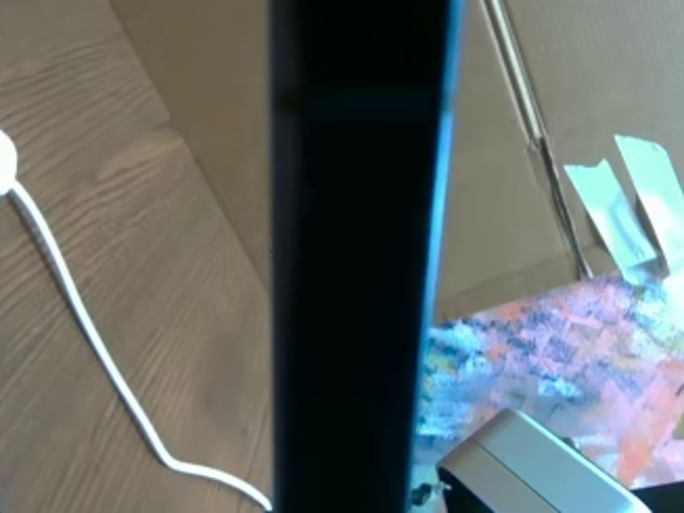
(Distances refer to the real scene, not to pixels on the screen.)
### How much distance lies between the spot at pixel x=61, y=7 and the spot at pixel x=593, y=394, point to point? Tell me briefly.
Roughly 36.8 inches.

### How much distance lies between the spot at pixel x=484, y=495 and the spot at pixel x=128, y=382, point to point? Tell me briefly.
Roughly 21.7 inches.

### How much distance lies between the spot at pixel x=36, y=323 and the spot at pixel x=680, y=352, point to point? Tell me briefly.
Roughly 36.4 inches.

